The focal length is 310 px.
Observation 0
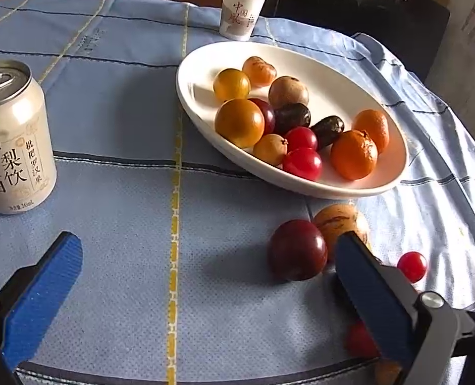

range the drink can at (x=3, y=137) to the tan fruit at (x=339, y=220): 0.215 m
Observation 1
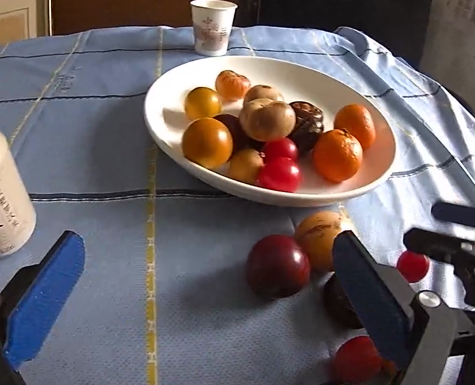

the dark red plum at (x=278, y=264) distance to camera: 0.174 m
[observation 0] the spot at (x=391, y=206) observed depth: 0.286 m
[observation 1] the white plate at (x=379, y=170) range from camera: 0.255 m
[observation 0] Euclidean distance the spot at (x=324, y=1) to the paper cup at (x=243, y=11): 0.914 m
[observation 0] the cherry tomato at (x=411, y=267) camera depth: 0.217 m
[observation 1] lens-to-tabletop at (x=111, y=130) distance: 0.292 m
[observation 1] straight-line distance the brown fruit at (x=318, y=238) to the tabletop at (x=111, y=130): 0.224 m
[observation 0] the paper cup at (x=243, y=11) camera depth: 0.417 m
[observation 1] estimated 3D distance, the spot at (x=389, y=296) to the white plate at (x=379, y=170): 0.202 m
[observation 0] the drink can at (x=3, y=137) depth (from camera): 0.128 m
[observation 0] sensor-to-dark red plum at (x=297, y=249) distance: 0.184 m
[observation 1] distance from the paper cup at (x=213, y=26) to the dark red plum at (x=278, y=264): 0.388 m
